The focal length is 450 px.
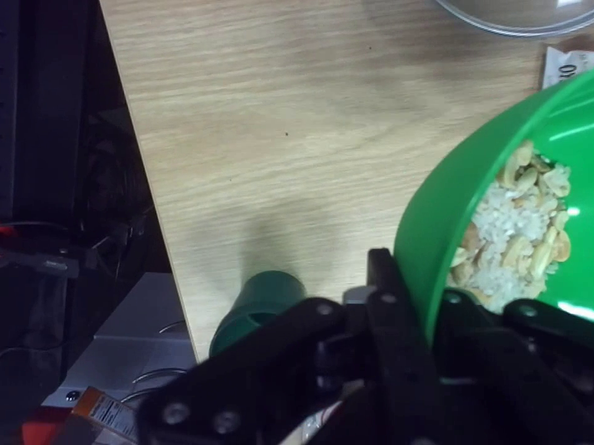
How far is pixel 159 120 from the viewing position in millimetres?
339

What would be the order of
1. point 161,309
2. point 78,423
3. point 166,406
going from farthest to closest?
point 161,309
point 78,423
point 166,406

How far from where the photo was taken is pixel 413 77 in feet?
1.072

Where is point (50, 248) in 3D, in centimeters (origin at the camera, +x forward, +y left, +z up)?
(37.1, 19.7, -2.1)

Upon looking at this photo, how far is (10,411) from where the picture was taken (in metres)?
0.472

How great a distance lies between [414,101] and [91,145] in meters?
0.280

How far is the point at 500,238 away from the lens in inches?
7.16

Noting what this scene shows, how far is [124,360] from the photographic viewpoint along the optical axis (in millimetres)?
801

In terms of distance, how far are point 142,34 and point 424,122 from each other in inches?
8.27

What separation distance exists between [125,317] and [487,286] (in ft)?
2.826

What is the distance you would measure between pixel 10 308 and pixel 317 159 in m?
0.315

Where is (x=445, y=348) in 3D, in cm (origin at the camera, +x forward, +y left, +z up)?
(11.5, -3.8, -3.3)

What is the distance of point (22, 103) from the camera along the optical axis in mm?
355

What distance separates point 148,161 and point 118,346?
59.8cm

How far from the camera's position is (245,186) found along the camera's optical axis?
354mm

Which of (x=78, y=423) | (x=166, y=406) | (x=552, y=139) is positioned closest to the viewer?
(x=166, y=406)

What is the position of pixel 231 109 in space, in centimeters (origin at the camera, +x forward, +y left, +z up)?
(33.6, 4.8, 8.3)

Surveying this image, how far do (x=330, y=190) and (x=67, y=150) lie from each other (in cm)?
21.3

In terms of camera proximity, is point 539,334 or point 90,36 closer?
point 539,334

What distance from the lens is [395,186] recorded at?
1.150 feet

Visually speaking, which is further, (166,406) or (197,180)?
(197,180)

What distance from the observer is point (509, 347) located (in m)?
0.096

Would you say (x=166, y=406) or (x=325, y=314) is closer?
(x=166, y=406)
